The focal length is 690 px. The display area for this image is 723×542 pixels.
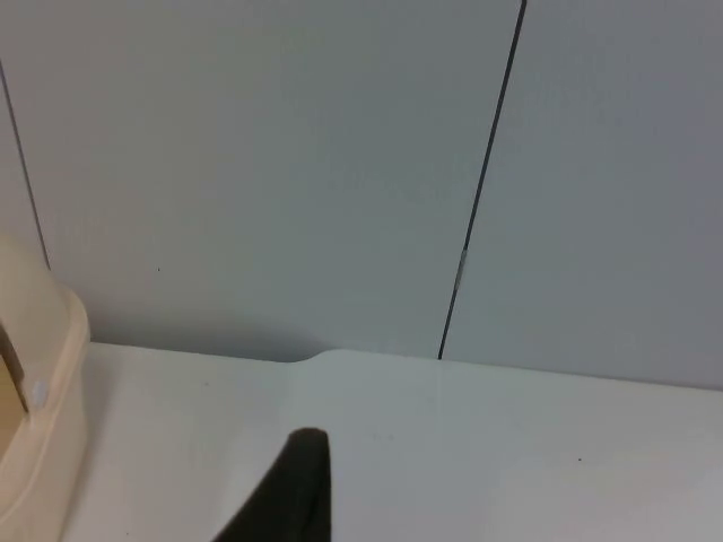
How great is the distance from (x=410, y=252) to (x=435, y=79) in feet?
0.559

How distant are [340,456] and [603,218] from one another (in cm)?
31.3

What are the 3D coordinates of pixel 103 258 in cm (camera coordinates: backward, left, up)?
(-66.3, 24.6, 3.2)

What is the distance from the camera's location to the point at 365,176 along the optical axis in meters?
0.580

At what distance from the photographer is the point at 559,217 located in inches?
23.53

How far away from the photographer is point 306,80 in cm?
52.3

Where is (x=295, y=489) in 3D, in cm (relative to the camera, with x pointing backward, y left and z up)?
(-9.2, 0.9, -2.7)

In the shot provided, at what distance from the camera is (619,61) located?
1.635 feet

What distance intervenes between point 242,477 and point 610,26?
457mm

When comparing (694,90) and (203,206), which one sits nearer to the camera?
(694,90)

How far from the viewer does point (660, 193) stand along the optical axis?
0.575m

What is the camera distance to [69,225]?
25.12 inches

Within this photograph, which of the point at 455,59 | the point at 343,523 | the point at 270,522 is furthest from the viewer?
the point at 343,523

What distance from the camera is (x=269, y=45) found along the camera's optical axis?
506 mm

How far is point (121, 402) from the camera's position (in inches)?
25.81

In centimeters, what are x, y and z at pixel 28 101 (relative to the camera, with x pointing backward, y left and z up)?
(-55.1, 26.2, 15.1)

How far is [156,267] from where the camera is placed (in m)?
0.667

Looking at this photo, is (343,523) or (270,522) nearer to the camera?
(270,522)

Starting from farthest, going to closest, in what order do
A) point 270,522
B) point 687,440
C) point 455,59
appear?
point 687,440
point 455,59
point 270,522

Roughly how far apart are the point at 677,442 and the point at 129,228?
1.840ft

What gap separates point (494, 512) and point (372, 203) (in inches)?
11.24

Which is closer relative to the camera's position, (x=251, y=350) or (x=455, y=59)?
(x=455, y=59)

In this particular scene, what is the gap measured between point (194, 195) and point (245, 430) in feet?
0.721
